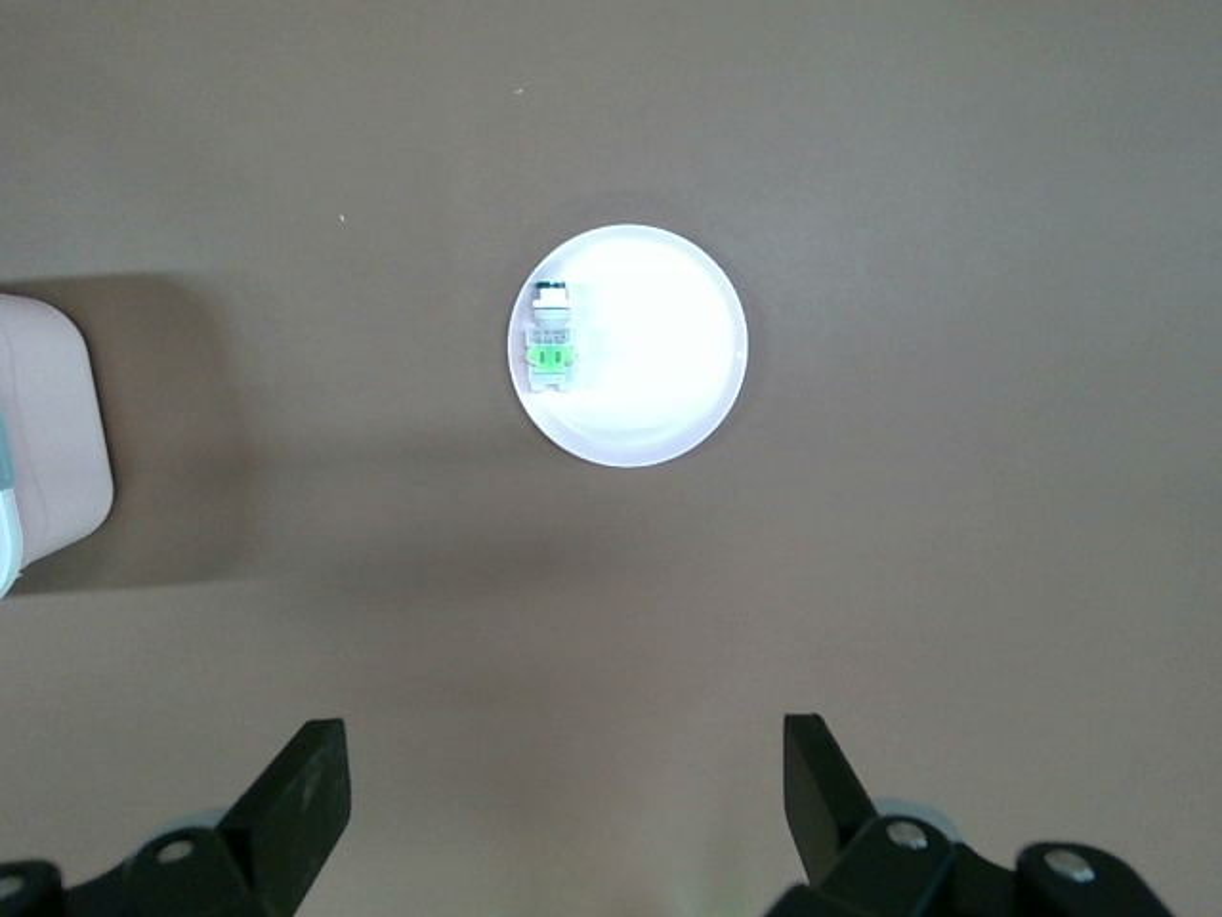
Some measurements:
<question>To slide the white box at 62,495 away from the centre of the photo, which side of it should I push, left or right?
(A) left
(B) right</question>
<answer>(B) right</answer>
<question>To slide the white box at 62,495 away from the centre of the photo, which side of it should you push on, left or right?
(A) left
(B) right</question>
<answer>(B) right</answer>
